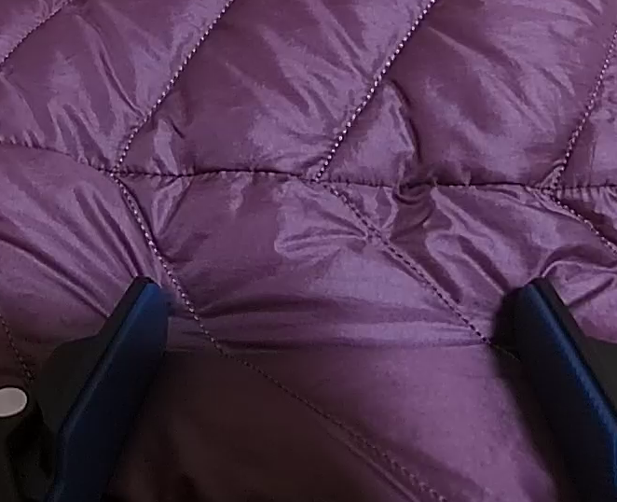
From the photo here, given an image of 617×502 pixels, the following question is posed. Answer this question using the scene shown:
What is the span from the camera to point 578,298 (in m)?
0.113

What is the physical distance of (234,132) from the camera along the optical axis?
133 mm

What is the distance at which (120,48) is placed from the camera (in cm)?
14.5

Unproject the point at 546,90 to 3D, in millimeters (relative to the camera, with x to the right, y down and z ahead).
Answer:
(60, -39, 132)

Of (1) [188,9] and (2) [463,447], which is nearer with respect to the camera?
(2) [463,447]

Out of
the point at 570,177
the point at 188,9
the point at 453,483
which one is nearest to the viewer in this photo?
the point at 453,483

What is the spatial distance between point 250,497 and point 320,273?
47mm

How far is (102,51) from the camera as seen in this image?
14.5 centimetres

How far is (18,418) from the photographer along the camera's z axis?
0.074 meters

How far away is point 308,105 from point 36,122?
7.0 cm

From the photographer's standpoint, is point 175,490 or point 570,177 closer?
point 175,490

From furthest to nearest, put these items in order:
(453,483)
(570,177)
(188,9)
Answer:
(188,9)
(570,177)
(453,483)

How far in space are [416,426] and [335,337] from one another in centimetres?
2.4

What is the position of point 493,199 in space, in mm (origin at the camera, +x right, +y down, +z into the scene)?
(42, -11, 125)

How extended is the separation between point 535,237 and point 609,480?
6.2 centimetres

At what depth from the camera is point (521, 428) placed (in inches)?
3.79

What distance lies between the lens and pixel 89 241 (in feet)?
0.396

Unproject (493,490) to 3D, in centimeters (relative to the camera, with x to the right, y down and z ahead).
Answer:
(3.0, 4.2, 8.9)

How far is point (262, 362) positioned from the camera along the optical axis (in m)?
0.112

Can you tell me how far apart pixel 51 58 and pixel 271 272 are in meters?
0.090

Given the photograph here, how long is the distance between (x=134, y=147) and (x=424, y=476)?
0.096 metres

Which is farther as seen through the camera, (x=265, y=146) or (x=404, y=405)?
(x=265, y=146)

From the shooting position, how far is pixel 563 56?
135 mm
